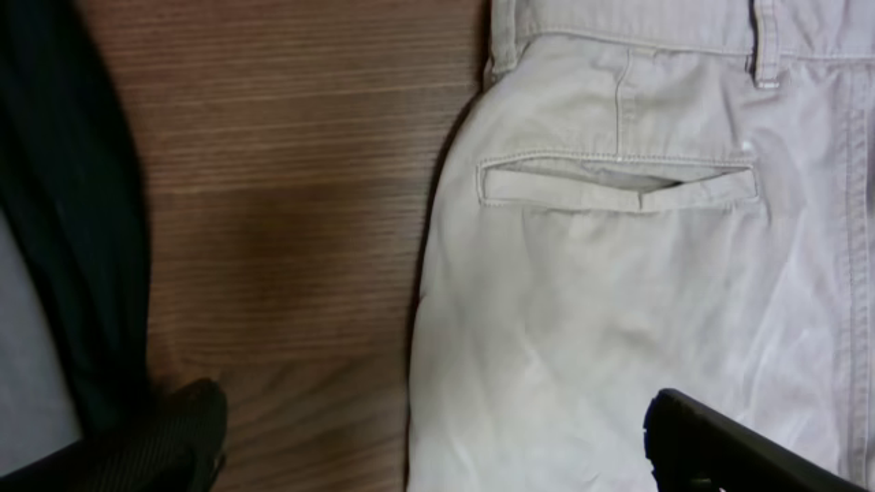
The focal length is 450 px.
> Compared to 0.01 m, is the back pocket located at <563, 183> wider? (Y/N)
Y
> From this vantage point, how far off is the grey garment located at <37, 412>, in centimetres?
18.4 cm
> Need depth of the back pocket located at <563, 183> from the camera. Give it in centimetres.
23.0 cm
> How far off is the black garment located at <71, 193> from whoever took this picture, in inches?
7.3 in
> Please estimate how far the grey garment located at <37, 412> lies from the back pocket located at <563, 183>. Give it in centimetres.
25.8 cm
